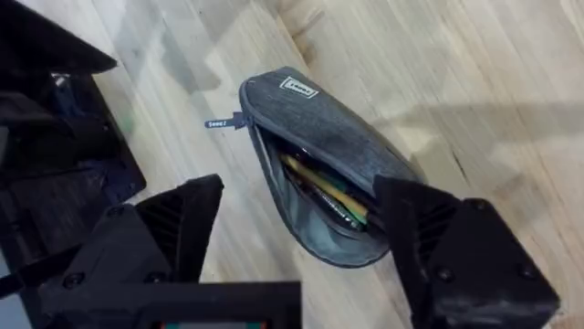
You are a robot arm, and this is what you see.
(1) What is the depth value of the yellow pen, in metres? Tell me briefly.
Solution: Roughly 0.354 m.
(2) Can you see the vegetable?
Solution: No.
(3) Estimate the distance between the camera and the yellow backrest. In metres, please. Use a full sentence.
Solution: This image doesn't seem to have a yellow backrest in it.
